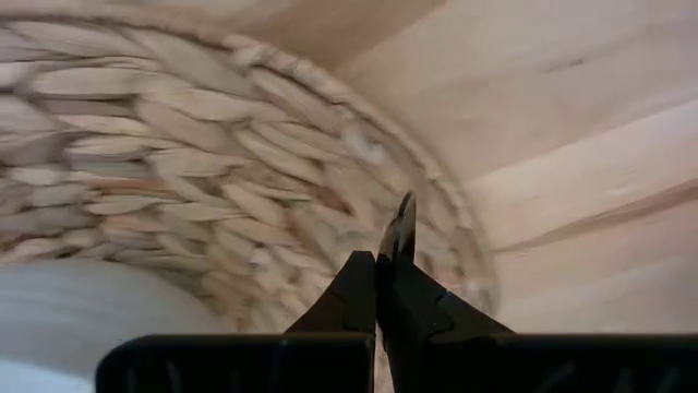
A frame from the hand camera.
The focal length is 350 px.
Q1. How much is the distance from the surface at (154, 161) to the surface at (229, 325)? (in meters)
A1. 0.103 m

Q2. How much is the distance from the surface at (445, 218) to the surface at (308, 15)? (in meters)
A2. 0.101 m

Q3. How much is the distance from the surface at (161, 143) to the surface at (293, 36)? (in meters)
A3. 0.064 m

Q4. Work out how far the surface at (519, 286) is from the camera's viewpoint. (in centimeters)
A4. 19.4 cm

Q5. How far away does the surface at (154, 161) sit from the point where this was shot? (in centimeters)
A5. 13.8 cm

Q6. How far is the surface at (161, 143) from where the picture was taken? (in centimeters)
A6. 13.5 cm

